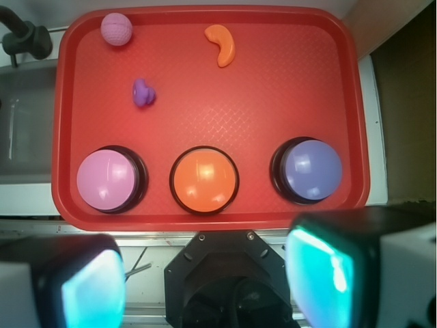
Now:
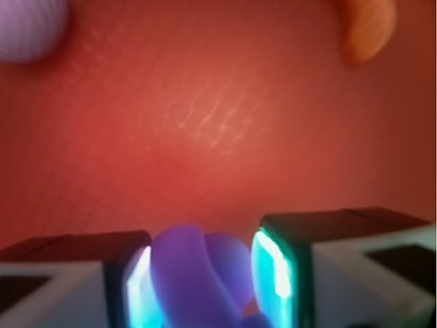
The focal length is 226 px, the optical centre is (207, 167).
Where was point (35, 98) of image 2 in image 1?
[113, 57]
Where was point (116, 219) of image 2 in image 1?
[126, 102]
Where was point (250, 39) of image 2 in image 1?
[188, 53]
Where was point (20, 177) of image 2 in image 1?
[98, 80]
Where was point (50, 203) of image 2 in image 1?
[105, 92]
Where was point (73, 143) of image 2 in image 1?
[120, 73]
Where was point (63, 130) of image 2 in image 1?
[118, 69]
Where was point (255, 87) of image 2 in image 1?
[186, 69]
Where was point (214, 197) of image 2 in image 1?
[162, 103]
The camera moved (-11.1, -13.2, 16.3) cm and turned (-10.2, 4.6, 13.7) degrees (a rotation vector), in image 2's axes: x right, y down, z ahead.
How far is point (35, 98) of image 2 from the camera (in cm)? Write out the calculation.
Match in image 1: (113, 57)
Lens distortion: too large to triangulate
Depth by eye: about 9.9 cm
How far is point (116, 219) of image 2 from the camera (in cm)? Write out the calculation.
Match in image 1: (126, 102)
Lens distortion: small
With the camera's turn undone = (126, 102) rotated by (10.2, -4.6, -13.7) degrees = (79, 79)
Shift in y = 79 - 219 = -140 px
Pixels from centre = 79 - 167 = -88 px
Depth = (focal length * move down - pixels from centre * move ahead) / shift = (226 * (-13.2) - (-88) * 16.3) / (-140) = (-2983.2 - (-1434.4)) / (-140) = -1548.8 / (-140) = 11.1 cm
